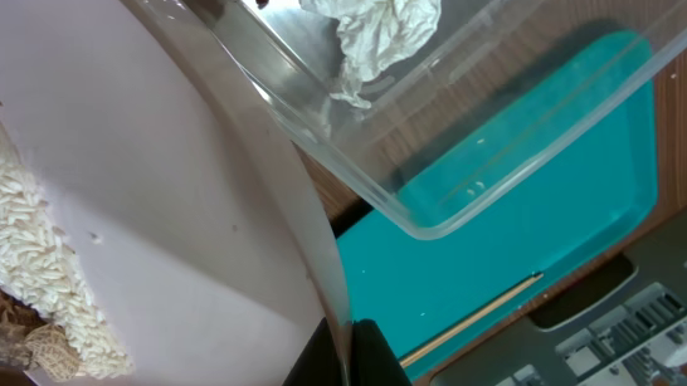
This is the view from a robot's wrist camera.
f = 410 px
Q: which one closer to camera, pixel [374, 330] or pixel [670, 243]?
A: Pixel [374, 330].
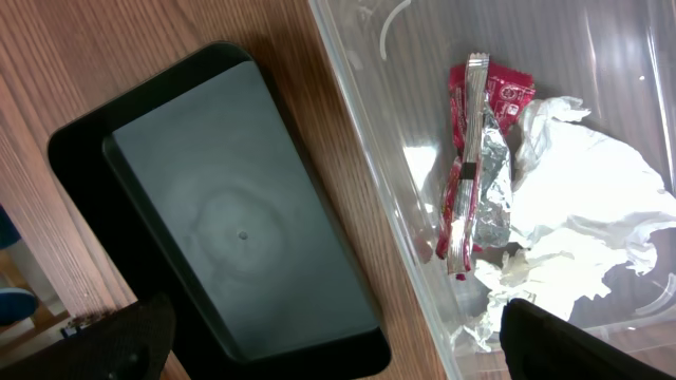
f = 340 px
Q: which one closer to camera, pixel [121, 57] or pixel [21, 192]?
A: Pixel [121, 57].
